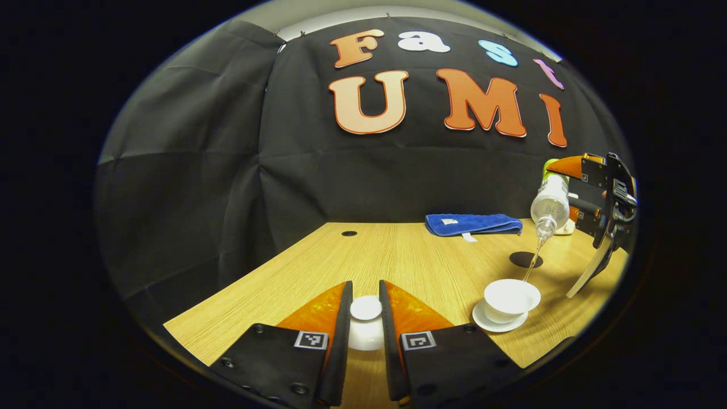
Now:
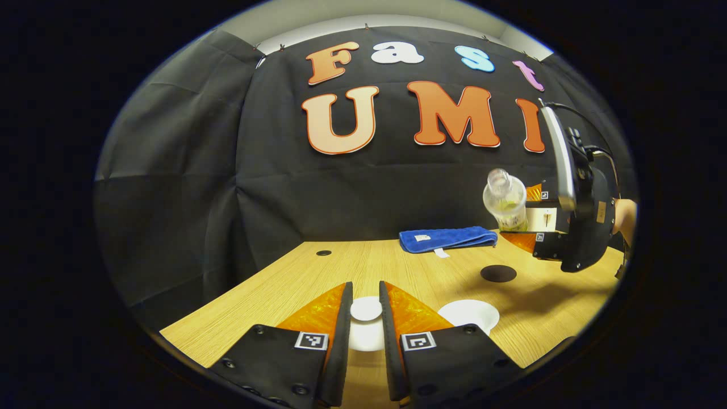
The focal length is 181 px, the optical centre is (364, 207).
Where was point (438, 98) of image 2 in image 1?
[467, 86]
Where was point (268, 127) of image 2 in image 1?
[293, 107]
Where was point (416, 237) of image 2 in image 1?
[443, 221]
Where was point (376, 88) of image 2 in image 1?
[405, 73]
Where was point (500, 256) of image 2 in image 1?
[525, 243]
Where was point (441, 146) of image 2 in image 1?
[471, 132]
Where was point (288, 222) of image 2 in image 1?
[313, 202]
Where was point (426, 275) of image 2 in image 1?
[457, 258]
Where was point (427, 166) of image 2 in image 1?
[457, 150]
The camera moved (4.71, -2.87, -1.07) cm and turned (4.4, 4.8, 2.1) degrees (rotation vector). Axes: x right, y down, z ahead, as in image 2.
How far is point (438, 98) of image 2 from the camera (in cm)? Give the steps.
Same point in image 1: (467, 86)
Lens distortion: too large to triangulate
Estimated depth ~ 53.4 cm
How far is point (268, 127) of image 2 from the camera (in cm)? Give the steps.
Same point in image 1: (293, 107)
Lens distortion: too large to triangulate
Estimated depth ~ 60.9 cm
